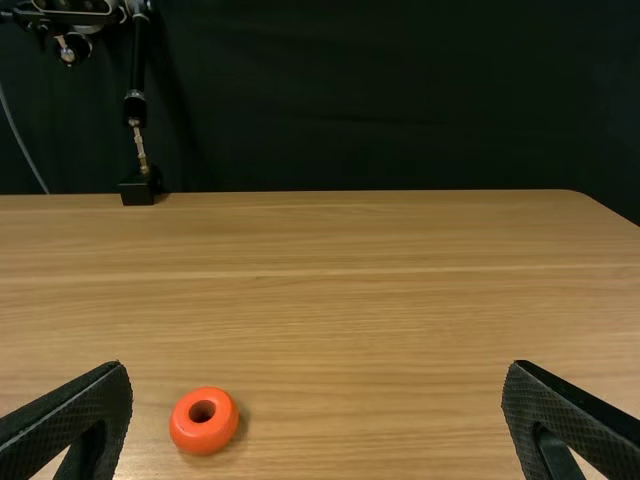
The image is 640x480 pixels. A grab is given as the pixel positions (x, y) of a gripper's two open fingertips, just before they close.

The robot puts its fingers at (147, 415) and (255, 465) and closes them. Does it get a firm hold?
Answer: Yes

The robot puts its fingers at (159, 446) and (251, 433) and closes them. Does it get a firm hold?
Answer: Yes

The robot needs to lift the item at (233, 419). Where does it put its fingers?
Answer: [[155, 445], [254, 410]]

